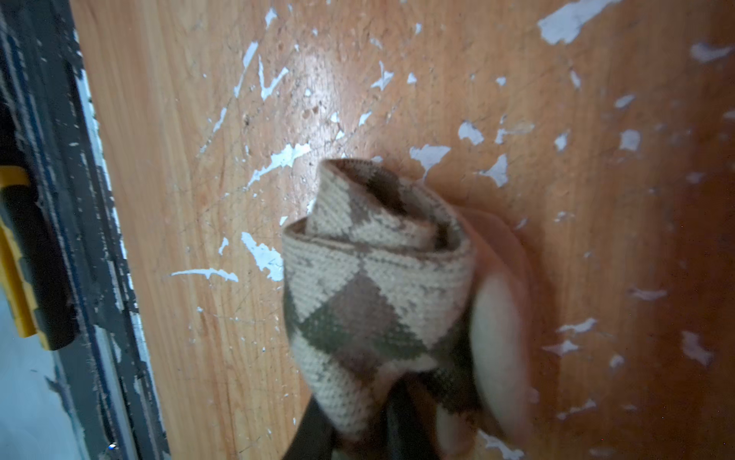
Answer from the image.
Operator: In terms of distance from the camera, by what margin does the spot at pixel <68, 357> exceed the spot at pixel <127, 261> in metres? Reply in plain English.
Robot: How much farther the spot at pixel <68, 357> is than the spot at pixel <127, 261> from the camera: 0.053 meters.
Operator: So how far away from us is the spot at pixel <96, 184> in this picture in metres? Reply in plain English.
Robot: From where the picture was taken, the spot at pixel <96, 184> is about 0.165 meters away.
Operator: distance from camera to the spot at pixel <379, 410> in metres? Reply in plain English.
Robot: In camera coordinates, the spot at pixel <379, 410> has a depth of 0.066 meters.
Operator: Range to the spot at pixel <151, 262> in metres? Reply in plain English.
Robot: Measured from the camera, the spot at pixel <151, 262> is 0.157 meters away.
